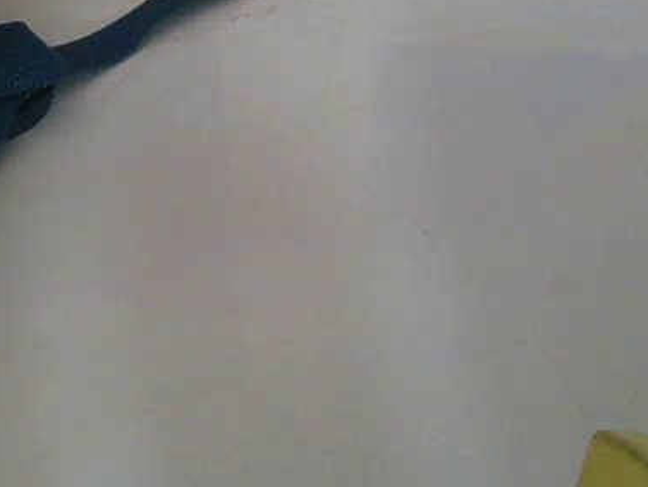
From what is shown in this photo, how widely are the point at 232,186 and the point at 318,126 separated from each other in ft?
0.144

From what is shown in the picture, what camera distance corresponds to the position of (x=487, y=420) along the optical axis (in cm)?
18.5

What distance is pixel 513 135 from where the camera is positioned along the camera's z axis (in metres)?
0.257

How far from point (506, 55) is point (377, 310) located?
0.142m

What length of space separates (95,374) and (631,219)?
177mm

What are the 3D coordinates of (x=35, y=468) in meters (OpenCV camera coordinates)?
(-0.075, 0.059, 0.168)

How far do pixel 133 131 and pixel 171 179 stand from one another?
0.031 metres

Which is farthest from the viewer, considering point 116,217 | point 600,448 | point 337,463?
point 116,217

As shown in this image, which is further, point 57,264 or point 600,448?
point 57,264

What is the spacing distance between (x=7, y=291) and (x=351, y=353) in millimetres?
108

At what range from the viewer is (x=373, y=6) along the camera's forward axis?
311 millimetres

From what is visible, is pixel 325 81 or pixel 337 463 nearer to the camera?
pixel 337 463

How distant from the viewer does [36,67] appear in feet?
0.776

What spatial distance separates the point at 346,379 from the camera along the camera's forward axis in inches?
7.48

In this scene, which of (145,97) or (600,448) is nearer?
(600,448)

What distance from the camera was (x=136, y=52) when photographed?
28.2 cm

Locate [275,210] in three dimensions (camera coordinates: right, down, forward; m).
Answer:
(-0.017, -0.011, 0.228)

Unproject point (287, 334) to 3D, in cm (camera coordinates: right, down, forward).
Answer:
(-1.1, 2.6, 19.8)

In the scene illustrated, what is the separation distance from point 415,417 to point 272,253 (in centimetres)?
6.7

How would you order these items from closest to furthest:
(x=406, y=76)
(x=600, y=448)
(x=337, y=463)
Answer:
(x=600, y=448) → (x=337, y=463) → (x=406, y=76)

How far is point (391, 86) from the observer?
0.273 m

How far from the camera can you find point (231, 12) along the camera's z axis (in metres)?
0.304

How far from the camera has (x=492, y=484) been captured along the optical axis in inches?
6.88
